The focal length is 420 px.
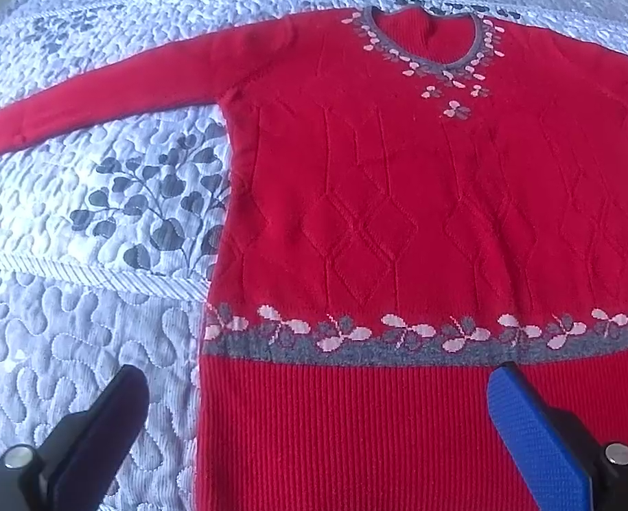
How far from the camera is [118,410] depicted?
0.096m

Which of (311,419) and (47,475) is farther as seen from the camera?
(311,419)

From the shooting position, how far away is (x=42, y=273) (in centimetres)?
28.2

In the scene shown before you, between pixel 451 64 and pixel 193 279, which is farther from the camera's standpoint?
pixel 451 64

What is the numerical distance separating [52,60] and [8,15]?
1.123 feet

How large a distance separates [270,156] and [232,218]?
0.229 feet

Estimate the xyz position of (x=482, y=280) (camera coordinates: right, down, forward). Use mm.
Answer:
(116, 18, 276)

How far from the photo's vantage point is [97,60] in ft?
1.488

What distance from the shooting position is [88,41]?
482 mm

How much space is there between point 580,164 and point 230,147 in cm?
32.3

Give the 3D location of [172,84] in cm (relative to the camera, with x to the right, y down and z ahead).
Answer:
(-15.1, -18.2, 40.7)

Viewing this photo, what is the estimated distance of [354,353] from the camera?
0.251 meters

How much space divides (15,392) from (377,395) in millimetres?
248

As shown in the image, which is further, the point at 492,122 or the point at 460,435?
the point at 492,122

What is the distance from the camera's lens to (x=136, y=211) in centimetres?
31.6

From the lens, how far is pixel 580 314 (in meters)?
0.256

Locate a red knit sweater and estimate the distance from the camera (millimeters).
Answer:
(429, 204), 313 millimeters

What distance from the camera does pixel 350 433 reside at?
22.7cm

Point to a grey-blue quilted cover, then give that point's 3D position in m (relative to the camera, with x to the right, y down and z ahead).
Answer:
(9, 341), at (-0.228, 0.066, 0.252)
